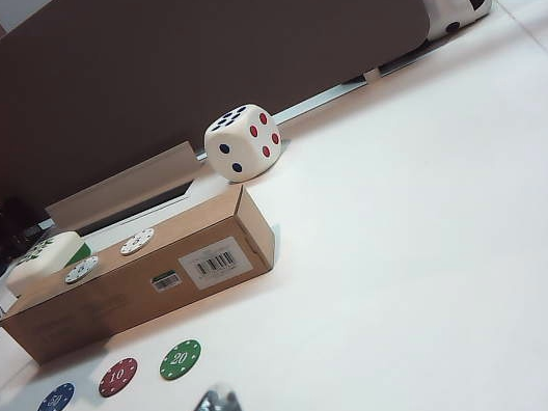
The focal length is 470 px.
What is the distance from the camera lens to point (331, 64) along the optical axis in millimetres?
739

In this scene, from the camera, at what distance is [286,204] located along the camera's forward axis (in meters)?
0.538

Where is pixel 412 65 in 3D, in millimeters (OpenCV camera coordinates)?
(207, -209, 714)

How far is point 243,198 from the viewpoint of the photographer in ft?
1.475

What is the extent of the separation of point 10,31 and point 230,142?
45.7 centimetres

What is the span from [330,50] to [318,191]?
0.300 m

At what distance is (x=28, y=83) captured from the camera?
831 millimetres

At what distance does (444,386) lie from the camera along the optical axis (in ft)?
0.845

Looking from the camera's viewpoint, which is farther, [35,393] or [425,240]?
[35,393]

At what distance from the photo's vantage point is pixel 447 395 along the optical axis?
0.252 metres

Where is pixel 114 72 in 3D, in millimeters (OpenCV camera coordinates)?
(-269, -225, 796)

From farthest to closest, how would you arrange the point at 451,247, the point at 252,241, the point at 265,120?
the point at 265,120 > the point at 252,241 > the point at 451,247

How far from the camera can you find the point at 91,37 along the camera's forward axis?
0.768 m

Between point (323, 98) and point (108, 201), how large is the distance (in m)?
0.451

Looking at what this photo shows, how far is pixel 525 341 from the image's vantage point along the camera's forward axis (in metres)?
0.256

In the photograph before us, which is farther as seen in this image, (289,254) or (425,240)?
(289,254)

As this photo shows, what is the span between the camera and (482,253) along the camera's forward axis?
32.6 cm

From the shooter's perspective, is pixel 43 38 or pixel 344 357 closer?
pixel 344 357

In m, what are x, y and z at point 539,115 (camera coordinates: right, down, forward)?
(0.238, -0.081, 0.432)

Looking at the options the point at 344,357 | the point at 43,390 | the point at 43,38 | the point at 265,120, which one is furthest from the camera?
the point at 43,38

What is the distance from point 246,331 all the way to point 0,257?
2.474 ft

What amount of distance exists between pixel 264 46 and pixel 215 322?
1.561 feet

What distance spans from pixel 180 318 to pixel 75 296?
111 mm
